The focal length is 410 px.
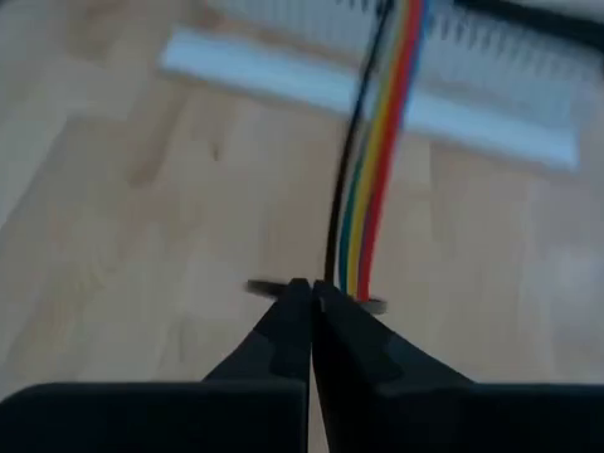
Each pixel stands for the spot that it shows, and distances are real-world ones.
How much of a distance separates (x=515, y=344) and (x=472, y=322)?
0.034 m

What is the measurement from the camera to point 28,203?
27.1 cm

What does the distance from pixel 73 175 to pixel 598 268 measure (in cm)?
42.1

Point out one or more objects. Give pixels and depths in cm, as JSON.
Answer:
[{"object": "thin black ziptie", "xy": [269, 288], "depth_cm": 28.0}]

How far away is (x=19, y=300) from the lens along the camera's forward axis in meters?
0.240

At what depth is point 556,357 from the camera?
31.0 cm

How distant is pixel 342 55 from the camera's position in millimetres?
409

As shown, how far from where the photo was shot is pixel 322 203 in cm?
32.2

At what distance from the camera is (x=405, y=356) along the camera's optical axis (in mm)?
67

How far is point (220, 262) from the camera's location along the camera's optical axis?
28.1 centimetres

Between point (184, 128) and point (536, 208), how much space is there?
305mm

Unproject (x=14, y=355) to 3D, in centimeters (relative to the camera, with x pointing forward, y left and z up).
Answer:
(22.4, 16.8, -7.5)

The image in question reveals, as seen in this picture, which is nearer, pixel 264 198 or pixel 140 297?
pixel 140 297

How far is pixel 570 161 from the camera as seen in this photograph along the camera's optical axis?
39.5 centimetres

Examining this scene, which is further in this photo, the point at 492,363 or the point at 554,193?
the point at 554,193

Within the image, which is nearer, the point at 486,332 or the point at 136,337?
the point at 136,337

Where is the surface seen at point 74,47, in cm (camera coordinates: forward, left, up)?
(35.3, 20.5, 16.2)

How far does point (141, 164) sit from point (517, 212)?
0.311m
